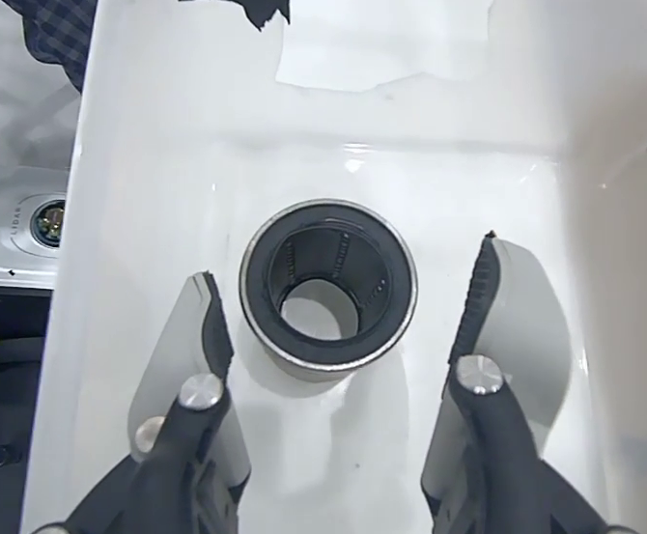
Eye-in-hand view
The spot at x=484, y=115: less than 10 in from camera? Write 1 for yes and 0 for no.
1

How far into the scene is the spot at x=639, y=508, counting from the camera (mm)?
165 mm.

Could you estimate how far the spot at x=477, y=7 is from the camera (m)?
0.148 m.

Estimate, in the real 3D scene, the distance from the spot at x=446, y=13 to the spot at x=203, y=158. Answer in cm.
12.4 cm.

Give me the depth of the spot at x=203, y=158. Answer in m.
0.219 m.

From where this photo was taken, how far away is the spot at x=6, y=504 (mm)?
466 mm.

